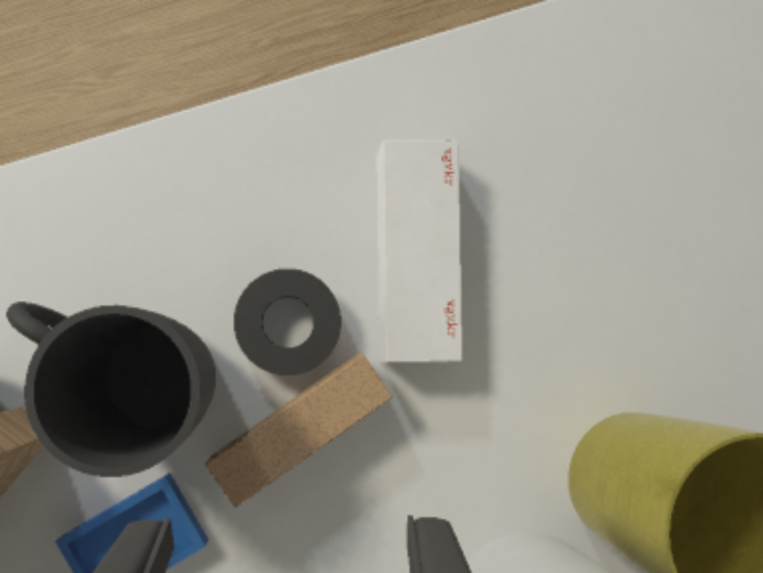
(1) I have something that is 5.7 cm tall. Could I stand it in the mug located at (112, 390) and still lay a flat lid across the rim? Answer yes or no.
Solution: yes
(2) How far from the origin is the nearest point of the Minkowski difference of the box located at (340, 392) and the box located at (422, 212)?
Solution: 0.8 cm
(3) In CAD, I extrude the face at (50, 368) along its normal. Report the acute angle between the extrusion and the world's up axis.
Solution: 89°
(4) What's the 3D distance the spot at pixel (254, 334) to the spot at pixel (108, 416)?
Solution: 9.8 cm
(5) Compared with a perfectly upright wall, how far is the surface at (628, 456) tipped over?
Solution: 2°
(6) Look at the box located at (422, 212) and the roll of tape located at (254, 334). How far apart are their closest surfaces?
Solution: 2.5 cm
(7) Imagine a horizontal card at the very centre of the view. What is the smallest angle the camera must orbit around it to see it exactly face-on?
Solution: 9°
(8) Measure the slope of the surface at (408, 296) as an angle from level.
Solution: 0°
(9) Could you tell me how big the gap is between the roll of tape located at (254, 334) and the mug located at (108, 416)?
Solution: 1.7 cm
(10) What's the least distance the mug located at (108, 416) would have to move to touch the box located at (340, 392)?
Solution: 2.1 cm
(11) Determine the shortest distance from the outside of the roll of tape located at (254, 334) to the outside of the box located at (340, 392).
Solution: 0.9 cm
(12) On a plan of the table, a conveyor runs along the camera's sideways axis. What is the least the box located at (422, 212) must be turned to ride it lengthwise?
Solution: 89°
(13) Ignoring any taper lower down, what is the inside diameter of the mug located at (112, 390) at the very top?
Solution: 7.2 cm
